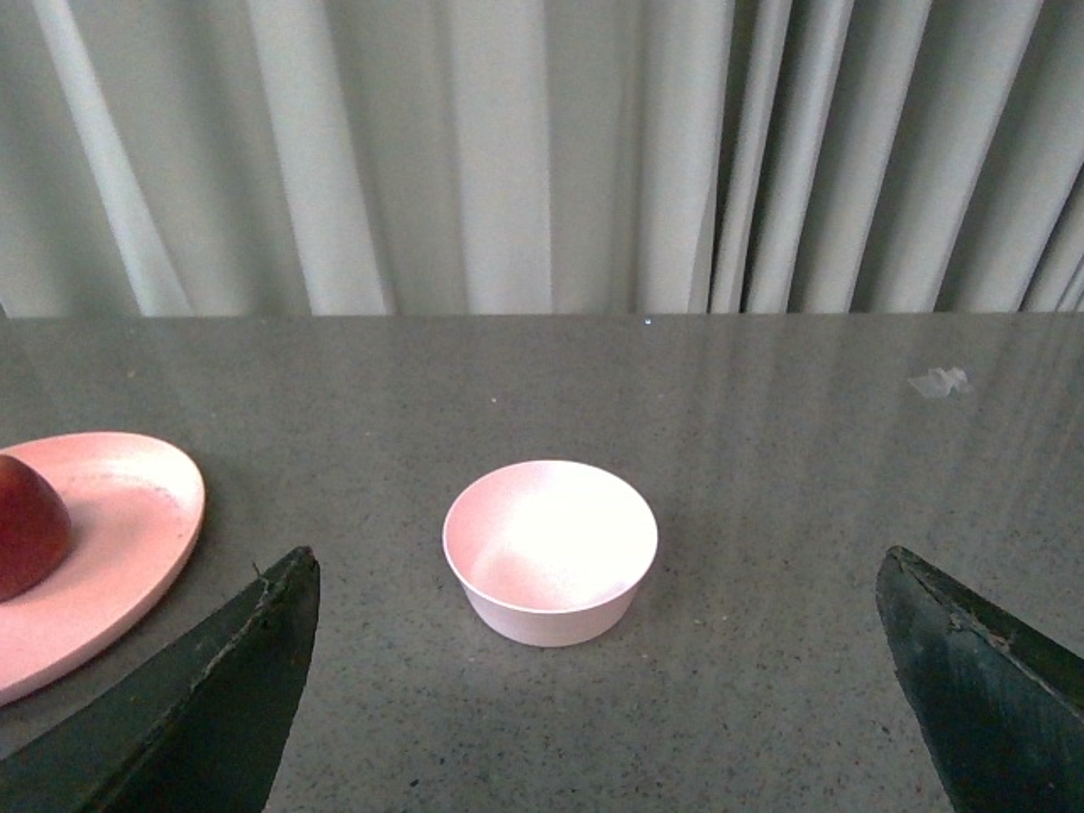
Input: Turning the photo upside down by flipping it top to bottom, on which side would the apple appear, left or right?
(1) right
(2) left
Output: 2
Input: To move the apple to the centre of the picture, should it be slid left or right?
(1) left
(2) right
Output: 2
